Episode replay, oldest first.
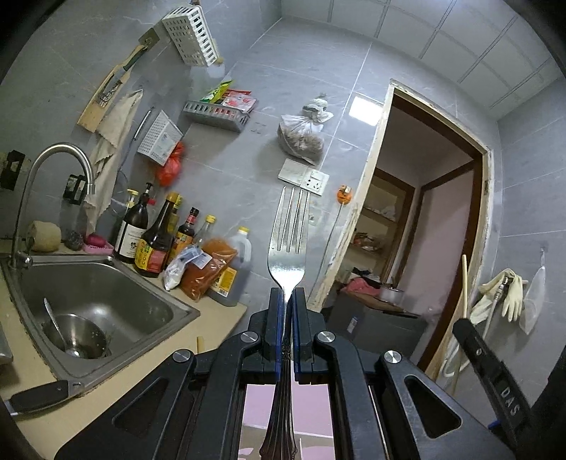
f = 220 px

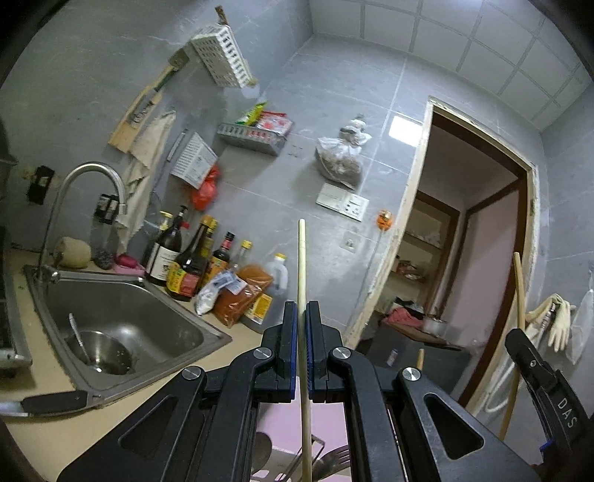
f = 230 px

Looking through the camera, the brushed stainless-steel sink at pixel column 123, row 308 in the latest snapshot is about 18.6 in away.
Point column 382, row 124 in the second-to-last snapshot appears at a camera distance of 30.6 in.
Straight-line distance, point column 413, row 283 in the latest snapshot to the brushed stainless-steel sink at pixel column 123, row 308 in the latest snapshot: 85.2 in.
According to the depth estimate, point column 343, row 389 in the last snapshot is 2.6 in from the camera.
